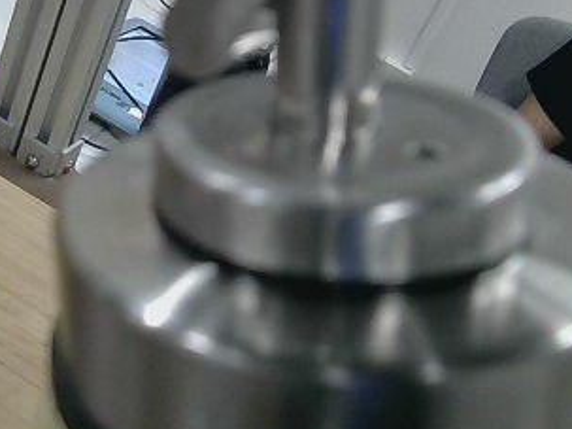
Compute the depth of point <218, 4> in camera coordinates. 0.18 meters.
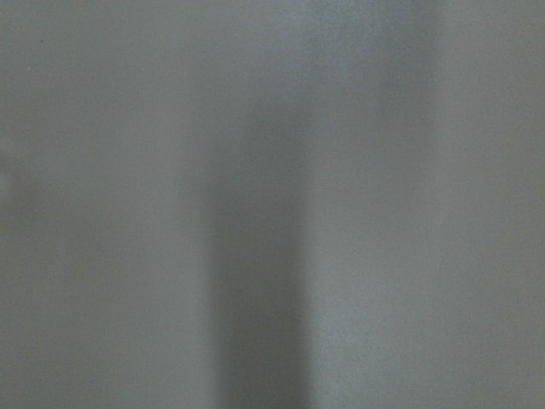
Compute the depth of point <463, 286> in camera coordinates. 0.36 meters.
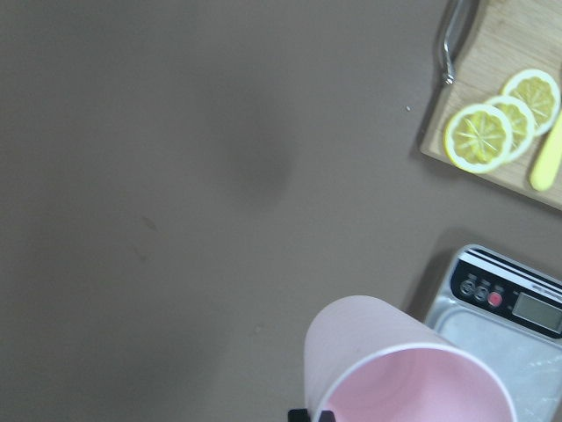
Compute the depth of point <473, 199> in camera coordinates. 0.38 meters.
